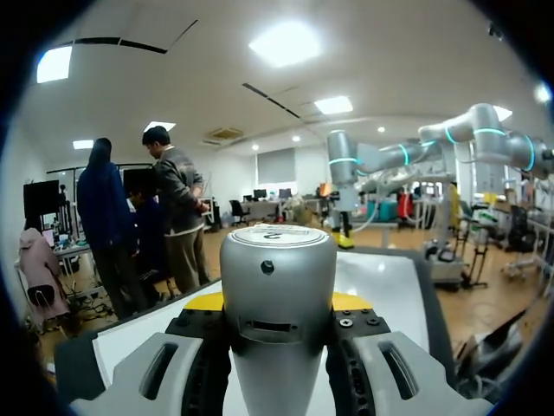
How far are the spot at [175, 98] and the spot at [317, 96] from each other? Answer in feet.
The distance is about 7.7 ft.
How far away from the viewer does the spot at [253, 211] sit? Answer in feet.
Maybe 19.7 ft.
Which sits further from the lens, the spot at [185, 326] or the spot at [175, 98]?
That would be the spot at [175, 98].
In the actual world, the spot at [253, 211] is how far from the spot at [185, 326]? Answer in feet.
I get 19.7 ft.
